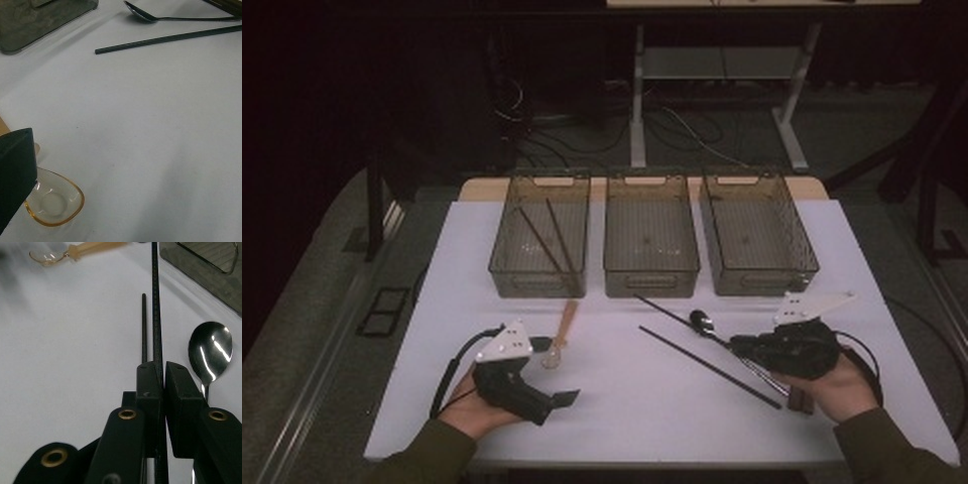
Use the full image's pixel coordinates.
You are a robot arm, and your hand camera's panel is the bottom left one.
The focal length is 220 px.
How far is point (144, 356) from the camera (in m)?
0.196
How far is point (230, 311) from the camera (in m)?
0.215
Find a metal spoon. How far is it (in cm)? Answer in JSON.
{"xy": [210, 348], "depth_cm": 17.8}
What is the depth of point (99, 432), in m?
0.163
